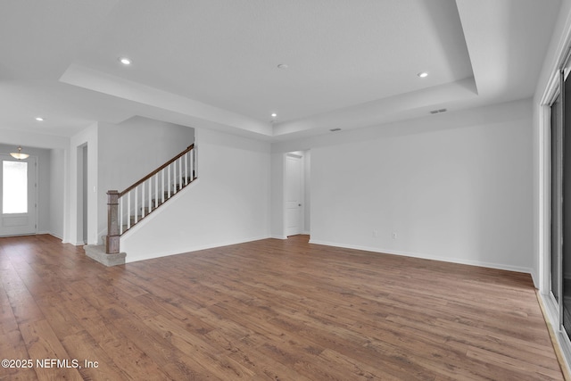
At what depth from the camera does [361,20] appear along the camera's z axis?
2.70 metres

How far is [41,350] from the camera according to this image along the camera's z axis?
2.11 meters

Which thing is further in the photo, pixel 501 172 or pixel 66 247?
pixel 66 247

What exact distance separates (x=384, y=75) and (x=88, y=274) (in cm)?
524

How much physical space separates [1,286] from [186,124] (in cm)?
371

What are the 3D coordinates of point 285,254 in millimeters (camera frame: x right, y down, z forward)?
(-9, 1282, 5551)

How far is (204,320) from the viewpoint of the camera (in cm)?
261

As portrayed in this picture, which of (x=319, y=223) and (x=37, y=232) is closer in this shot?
(x=319, y=223)

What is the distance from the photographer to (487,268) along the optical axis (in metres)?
4.48

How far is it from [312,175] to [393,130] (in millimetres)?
2132

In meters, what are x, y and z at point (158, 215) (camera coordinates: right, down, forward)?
(-2.49, 0.49, 5.44)

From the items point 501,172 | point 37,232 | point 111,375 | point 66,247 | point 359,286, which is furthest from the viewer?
point 37,232

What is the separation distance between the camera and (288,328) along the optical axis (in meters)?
2.45

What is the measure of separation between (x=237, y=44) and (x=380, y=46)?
162 cm

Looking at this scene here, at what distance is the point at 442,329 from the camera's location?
244cm

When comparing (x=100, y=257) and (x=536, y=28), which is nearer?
(x=536, y=28)

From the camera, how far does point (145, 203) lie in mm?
6328

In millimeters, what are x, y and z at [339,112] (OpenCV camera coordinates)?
(1088, -1565, 5609)

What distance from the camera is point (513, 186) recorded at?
14.2 ft

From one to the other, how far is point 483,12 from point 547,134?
76.2 inches

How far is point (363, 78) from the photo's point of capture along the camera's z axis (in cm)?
404

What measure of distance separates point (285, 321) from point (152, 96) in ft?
12.8

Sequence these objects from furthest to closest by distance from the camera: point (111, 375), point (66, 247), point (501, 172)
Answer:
point (66, 247) > point (501, 172) > point (111, 375)
